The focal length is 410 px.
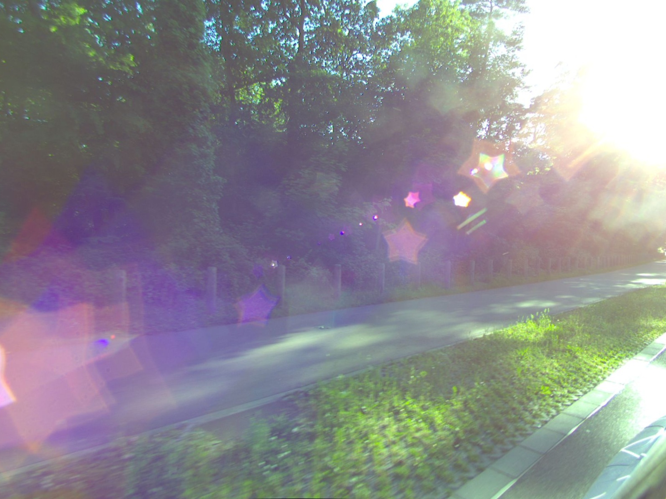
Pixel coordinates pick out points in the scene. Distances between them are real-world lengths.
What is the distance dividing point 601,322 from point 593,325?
669mm

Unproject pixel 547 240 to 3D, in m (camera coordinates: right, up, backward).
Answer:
(11.29, 0.43, -22.82)

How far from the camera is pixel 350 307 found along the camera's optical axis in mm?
8879

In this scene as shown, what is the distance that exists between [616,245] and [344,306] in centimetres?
3376

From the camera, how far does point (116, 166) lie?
41.3ft

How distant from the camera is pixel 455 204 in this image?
15.9 m

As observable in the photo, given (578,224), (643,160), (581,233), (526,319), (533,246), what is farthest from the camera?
(643,160)

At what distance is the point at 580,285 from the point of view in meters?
15.8

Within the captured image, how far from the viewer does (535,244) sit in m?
22.4

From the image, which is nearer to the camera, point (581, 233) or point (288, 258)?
point (288, 258)

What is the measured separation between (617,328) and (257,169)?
16.9m

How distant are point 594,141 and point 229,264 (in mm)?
33297

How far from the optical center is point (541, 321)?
8266mm

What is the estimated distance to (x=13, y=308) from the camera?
623 centimetres

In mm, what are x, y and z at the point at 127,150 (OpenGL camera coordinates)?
(-6885, 3184, -13269)

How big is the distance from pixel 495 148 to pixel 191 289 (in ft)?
39.6

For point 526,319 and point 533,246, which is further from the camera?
point 533,246

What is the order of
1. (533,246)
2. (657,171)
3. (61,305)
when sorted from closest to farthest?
(61,305), (533,246), (657,171)

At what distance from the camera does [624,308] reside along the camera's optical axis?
9.09 metres

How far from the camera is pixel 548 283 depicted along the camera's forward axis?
15.9 metres

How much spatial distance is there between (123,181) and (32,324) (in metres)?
9.33

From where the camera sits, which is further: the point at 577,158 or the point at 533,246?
the point at 577,158

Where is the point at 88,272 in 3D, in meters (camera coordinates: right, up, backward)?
(-4.79, -0.43, -7.75)
